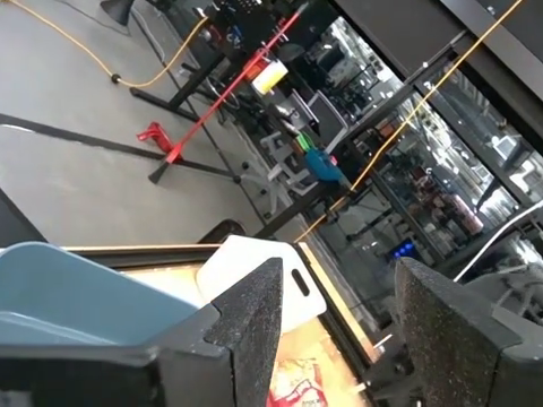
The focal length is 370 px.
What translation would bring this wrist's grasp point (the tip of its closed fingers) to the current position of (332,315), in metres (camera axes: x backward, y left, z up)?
(-0.668, -0.111, -0.222)

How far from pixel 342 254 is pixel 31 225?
2.764m

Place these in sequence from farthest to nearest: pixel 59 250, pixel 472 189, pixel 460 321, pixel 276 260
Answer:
pixel 472 189 > pixel 59 250 > pixel 276 260 > pixel 460 321

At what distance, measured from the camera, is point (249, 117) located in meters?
3.770

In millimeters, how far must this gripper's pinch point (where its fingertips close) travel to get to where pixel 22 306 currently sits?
322

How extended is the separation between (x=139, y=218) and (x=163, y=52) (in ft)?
7.588

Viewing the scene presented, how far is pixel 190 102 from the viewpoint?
3.396 meters

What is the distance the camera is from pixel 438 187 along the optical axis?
328.8 centimetres

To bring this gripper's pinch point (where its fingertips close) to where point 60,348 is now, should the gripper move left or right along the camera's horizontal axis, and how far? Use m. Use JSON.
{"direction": "left", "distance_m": 0.041}

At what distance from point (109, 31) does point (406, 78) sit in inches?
100.66

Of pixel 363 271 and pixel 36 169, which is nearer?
pixel 36 169

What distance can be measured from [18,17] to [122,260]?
8.186 feet

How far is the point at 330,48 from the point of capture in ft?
11.812

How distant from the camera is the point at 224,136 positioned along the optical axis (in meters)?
3.533

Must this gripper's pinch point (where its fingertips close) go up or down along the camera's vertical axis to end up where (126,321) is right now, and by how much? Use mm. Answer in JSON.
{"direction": "down", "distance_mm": 95}

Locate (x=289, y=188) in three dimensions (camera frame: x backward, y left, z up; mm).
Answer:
(-3079, -154, 128)

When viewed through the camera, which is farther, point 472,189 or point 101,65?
point 472,189

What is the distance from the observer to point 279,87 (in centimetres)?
242.3

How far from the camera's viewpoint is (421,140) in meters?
3.360

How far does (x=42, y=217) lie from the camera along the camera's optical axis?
1.477 m

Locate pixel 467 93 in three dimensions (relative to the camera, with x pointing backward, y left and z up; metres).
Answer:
(-3.164, -1.778, 1.001)

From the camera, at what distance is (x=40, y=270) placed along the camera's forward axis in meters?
0.313

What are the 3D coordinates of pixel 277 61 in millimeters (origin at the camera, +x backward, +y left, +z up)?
(-2289, -43, 883)

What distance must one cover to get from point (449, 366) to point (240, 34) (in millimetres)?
2398

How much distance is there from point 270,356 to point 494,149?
11.867 feet

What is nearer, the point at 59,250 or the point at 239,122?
the point at 59,250

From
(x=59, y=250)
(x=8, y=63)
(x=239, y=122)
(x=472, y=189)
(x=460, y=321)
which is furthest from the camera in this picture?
(x=239, y=122)
